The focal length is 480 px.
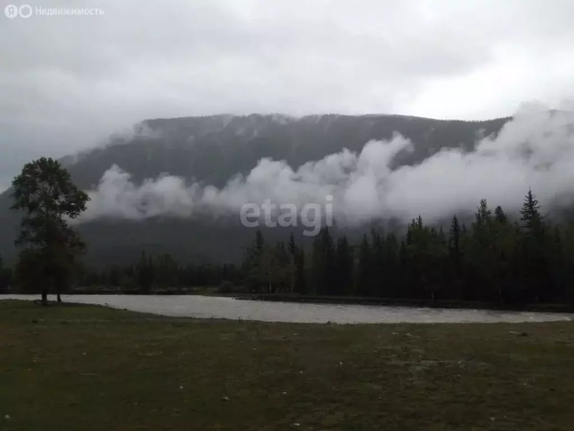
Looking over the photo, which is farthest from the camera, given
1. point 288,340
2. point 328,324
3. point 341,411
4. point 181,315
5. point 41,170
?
point 41,170

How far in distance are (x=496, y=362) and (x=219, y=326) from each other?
53.1 ft

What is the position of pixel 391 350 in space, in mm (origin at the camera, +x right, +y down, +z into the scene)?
(4359, 5621, 19859)

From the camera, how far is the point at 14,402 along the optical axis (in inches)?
547

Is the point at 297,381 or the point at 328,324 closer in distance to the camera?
the point at 297,381

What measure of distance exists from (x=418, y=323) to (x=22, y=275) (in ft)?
149

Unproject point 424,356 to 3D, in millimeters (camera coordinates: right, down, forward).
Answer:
(5390, 5545, 18734)

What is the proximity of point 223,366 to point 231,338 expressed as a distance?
5687 millimetres

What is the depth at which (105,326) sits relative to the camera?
2891cm

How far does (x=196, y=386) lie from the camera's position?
15.3m

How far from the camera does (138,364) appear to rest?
18062 millimetres

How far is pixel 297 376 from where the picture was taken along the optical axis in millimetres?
16234

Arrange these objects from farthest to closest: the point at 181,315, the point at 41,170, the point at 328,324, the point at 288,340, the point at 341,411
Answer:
1. the point at 41,170
2. the point at 181,315
3. the point at 328,324
4. the point at 288,340
5. the point at 341,411

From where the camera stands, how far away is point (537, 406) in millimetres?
13203

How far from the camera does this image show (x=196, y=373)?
16734 mm

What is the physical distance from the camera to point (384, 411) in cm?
1301

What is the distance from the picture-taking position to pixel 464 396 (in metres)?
14.1

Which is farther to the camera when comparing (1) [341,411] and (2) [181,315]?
(2) [181,315]

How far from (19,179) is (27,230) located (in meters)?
5.87

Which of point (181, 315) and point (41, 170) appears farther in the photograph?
point (41, 170)

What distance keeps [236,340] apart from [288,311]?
44140 mm

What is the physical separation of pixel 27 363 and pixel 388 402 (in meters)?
13.8

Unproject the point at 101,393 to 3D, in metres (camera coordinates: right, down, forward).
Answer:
(-5.81, 5.54, 14.88)
